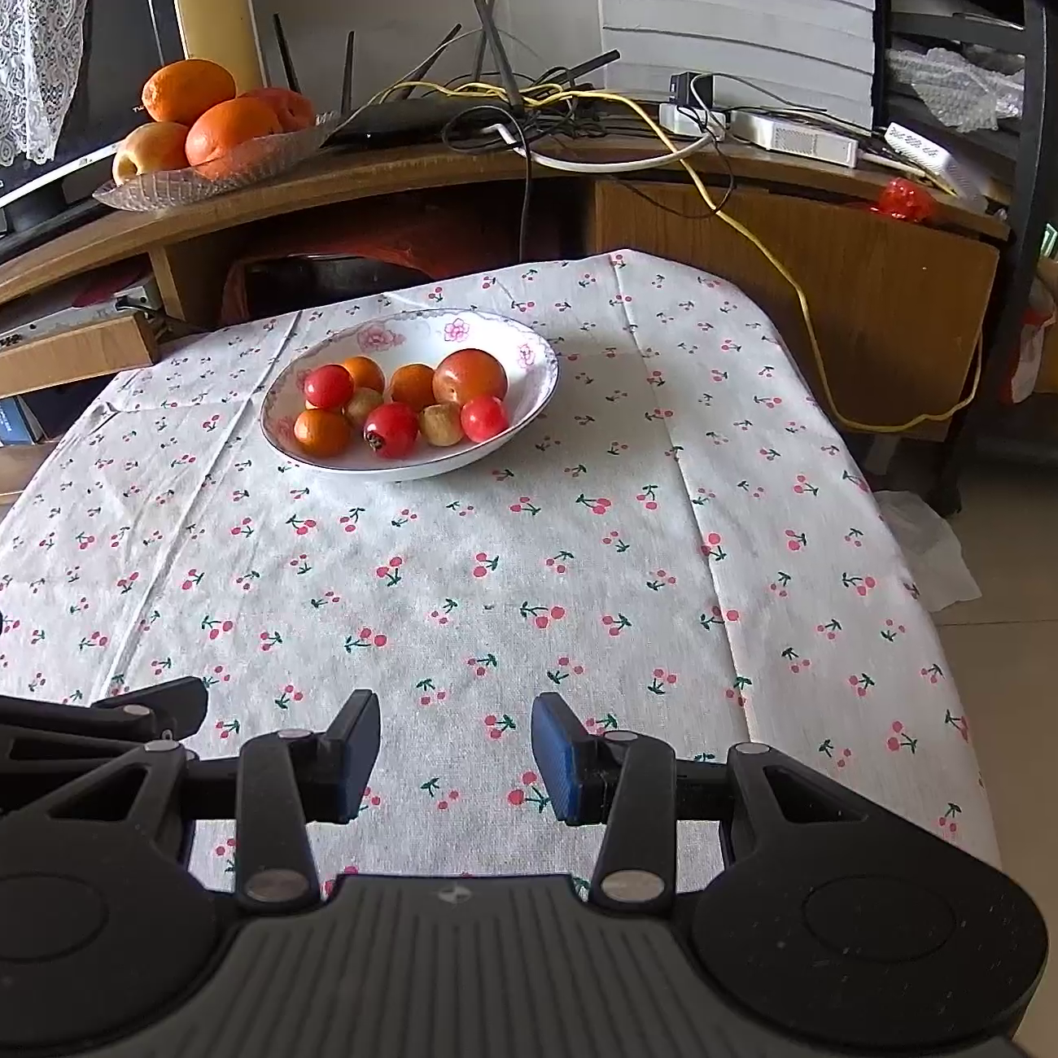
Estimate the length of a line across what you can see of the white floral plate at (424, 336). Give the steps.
True size ≈ 18.0 cm
Edges: (260, 423), (557, 369)
Size in the image = √((557 − 260)² + (423 − 369)²) = 302 px
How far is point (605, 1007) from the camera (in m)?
0.040
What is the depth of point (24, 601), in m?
0.314
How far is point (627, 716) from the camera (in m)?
0.229
